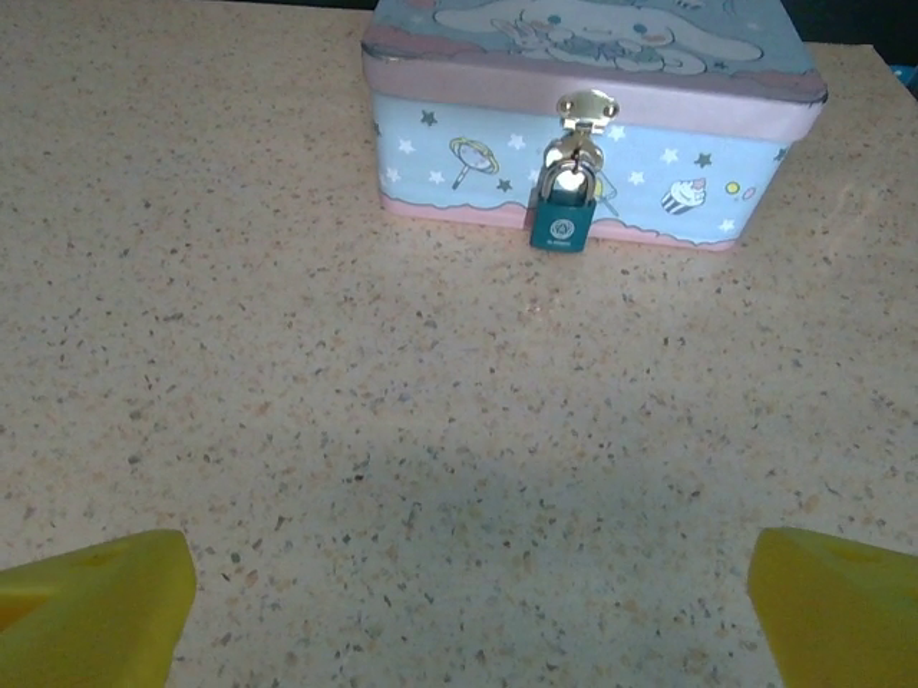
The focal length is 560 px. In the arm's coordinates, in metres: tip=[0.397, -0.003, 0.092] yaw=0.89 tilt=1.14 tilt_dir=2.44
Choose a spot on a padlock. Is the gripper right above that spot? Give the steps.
Padlock: at (560, 221)
Where the gripper would land: (456, 651)
Offset right in the image ≈ 0.044 m
Offset up in the image ≈ 0.166 m
Image right, in the arm's axes = (cos(yaw), sin(yaw)) = (cos(0.89), sin(0.89)) = (0.629, 0.777)
Image up, in the arm's axes = (-sin(yaw), cos(yaw)) = (-0.777, 0.629)
Move = offset right · image right + offset up · image up = 0.044 · (0.629, 0.777) + 0.166 · (-0.777, 0.629) = (-0.101, 0.139) m
Goal = tip + move = (0.397, -0.003) + (-0.101, 0.139) = (0.296, 0.136) m
Length of the move = √((-0.101)² + 0.139²) = 0.172 m
Lined up (within 0.02 m)? 0.172 ≥ 0.02, so no
